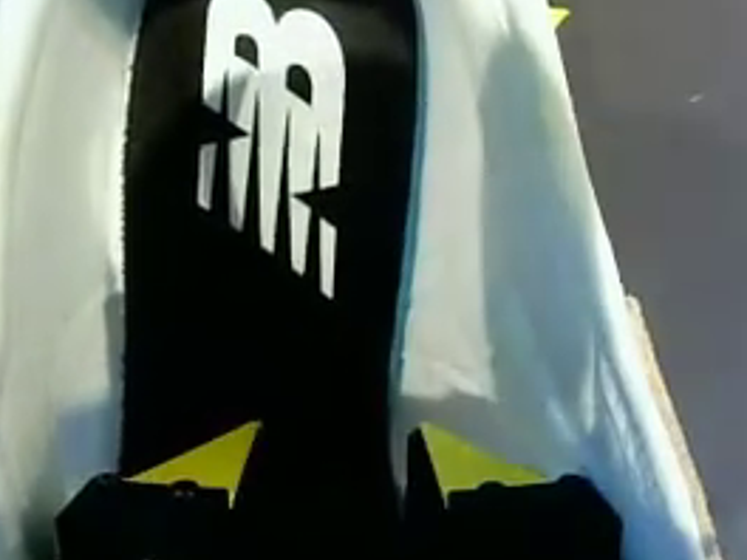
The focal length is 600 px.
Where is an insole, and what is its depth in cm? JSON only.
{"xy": [275, 57], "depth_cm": 10.7}
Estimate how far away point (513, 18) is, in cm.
7.6
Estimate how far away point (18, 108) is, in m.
0.073
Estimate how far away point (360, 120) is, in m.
0.110
